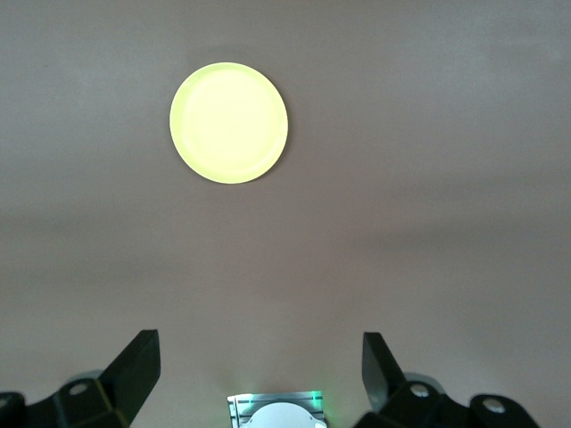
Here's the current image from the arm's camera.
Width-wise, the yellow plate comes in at 188 mm.
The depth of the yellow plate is 555 mm.
